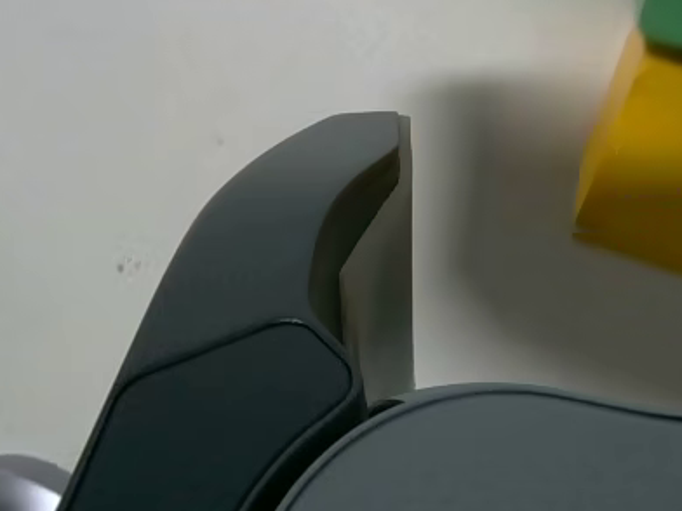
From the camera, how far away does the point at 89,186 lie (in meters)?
0.232

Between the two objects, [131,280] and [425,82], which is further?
[131,280]

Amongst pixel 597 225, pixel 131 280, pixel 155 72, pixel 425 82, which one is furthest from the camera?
pixel 131 280

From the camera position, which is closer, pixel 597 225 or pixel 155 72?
pixel 597 225

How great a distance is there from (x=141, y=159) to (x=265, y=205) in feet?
0.443

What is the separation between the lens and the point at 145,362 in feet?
0.253

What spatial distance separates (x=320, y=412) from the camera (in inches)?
2.69

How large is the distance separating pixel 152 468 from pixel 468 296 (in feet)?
0.469

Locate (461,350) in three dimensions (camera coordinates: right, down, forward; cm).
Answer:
(3.8, 2.9, 21.0)

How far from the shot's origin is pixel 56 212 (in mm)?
244

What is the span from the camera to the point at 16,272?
27.0cm

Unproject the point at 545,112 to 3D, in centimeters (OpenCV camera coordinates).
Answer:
(5.0, -3.5, 16.2)

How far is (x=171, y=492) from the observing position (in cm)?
6.5

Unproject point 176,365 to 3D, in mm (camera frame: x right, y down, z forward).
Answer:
(-18, 12, 76)

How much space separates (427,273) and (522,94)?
0.062 metres

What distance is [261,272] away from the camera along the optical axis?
3.33 inches

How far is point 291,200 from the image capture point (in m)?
0.094

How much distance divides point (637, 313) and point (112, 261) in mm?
175

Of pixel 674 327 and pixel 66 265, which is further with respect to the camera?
pixel 66 265

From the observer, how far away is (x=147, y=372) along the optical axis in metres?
0.076

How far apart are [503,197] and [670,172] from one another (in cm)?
6.1

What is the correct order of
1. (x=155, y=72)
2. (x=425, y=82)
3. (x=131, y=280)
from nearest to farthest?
(x=425, y=82)
(x=155, y=72)
(x=131, y=280)

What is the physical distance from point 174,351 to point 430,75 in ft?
0.375
